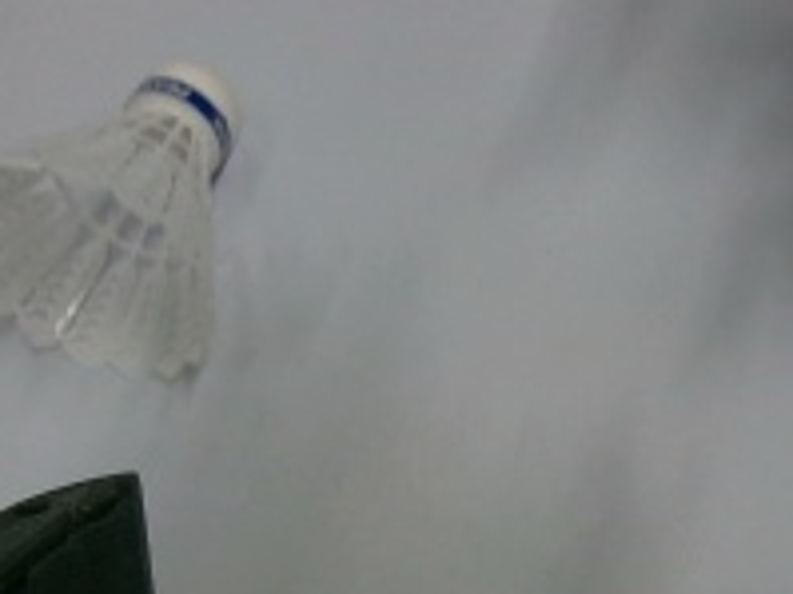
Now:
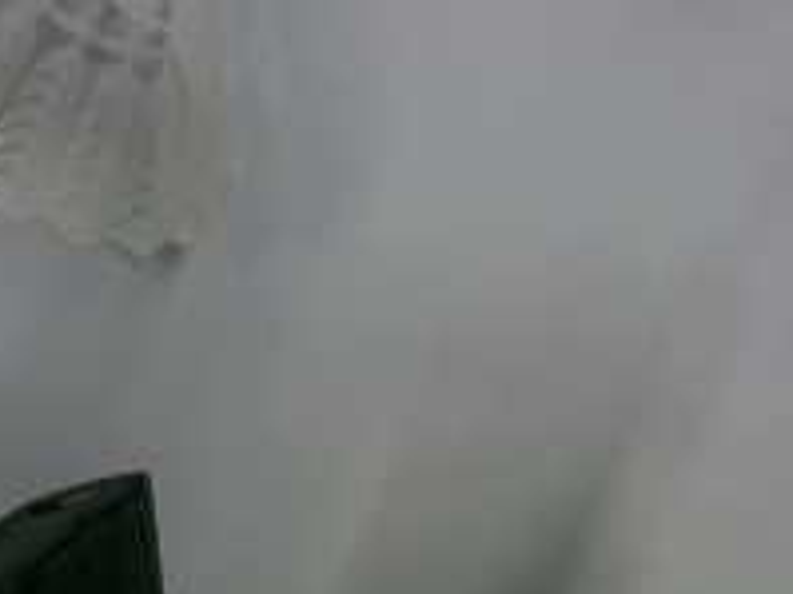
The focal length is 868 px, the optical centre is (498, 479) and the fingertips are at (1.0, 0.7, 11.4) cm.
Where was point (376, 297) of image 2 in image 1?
[329, 387]
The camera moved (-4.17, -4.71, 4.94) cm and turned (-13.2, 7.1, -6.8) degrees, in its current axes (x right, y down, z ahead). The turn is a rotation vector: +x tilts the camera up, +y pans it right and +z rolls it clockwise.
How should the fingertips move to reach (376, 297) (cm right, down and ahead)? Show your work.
In image 1: (329, 387)
Lens distortion: small
With the camera's turn undone = (329, 387) rotated by (13.2, -7.1, 6.8) degrees = (227, 141)
Disparity in y = 141 − 297 = -156 px
Pixels from centre = 141 − 479 = -338 px
Depth = (focal length × move down − pixels from centre × move ahead) ÷ disparity = (868 × (-4.71) − (-338) × 4.94) ÷ (-156) = (-4088.28 − (-1669.72)) ÷ (-156) = -2418.56 ÷ (-156) = 15.5 cm
Right of the camera = (x − centre x) × depth ÷ focal length = (376 − 498) × 15.5 ÷ 868 = -2.2 cm
Down from the camera = (y − centre y) × depth ÷ focal length = (297 − 479) × 15.5 ÷ 868 = -3.2 cm
Offset = (right, down, depth) − fingertips = (-2.2, -3.2, 15.5) − (1.0, 0.7, 11.4) = (-3.2, -3.9, 4.1) cm
Between the fingers? no
